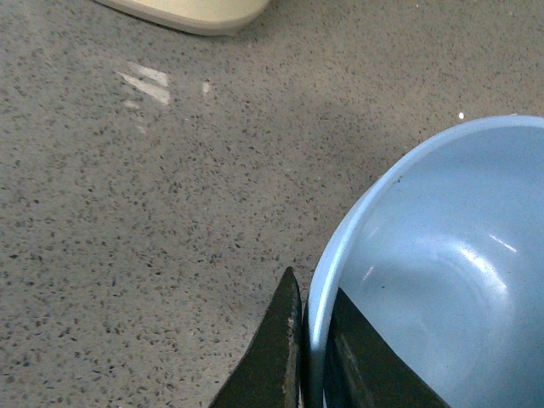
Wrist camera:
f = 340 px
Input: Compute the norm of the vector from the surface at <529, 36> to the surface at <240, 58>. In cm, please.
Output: About 27 cm apart.
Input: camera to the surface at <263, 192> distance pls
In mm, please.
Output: 197 mm from the camera.
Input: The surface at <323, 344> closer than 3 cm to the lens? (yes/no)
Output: No
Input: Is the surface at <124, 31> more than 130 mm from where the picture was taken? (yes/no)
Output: Yes
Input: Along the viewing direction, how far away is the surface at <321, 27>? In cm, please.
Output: Maybe 25 cm.
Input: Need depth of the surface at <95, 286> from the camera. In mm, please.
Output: It's 162 mm away.
